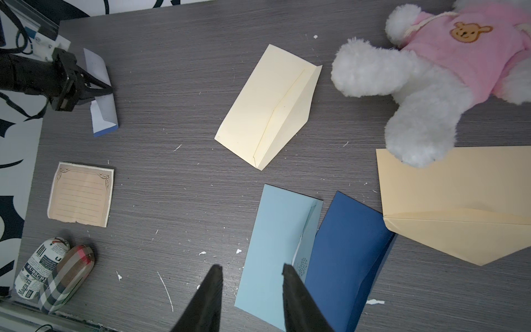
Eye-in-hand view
- Scrolling through this picture from its upper end, which of the cream envelope at (268, 114) or the plush bear at (461, 58) do you come across first?
= the plush bear
- A point further along the ray from the cream envelope at (268, 114) past the plush bear at (461, 58) lies on which side of the plush bear at (461, 58), right or left?
= right
- Told to pick the object farther right in the photo, which should the robot choose: the plush bear at (461, 58) or the cream envelope at (268, 114)?
= the plush bear
